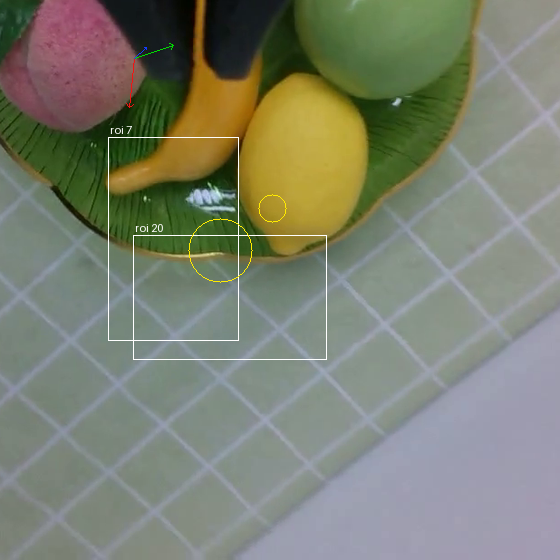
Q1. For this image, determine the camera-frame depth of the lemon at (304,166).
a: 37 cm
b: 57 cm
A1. a

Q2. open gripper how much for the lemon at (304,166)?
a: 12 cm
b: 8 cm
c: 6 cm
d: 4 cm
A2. c

